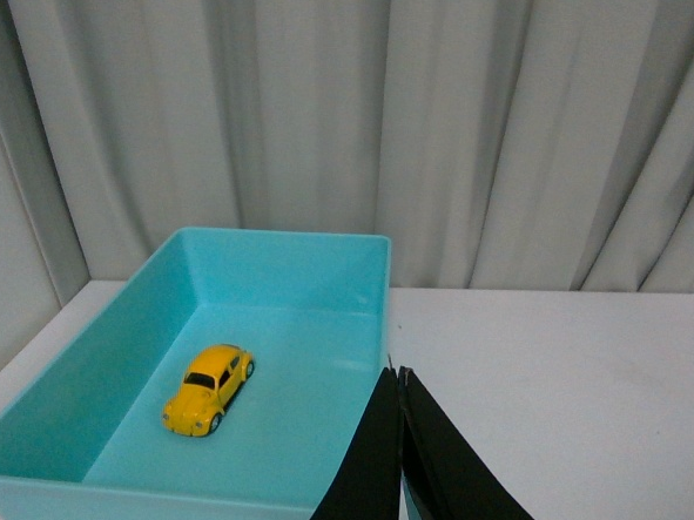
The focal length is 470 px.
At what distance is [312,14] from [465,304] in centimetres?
36.4

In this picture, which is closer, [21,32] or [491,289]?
[21,32]

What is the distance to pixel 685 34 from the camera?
0.448 meters

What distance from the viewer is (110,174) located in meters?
0.530

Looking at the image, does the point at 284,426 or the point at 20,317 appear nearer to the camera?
the point at 284,426

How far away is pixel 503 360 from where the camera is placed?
493 mm

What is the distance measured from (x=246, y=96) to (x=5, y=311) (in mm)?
339

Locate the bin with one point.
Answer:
(289, 248)

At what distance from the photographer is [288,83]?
1.553 ft

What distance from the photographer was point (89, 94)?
483mm

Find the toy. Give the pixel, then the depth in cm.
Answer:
[208, 386], 39.9 cm

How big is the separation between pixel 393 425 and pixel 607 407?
44.8 cm

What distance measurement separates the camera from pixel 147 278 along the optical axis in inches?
17.69

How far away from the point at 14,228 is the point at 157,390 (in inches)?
9.41

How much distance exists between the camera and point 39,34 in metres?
0.451

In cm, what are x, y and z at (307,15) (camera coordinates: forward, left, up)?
(43.9, 3.7, 22.7)

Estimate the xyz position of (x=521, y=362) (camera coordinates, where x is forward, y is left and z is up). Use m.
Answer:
(0.492, -0.185, -0.108)

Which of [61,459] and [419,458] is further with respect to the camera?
[61,459]

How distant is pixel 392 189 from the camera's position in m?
0.532
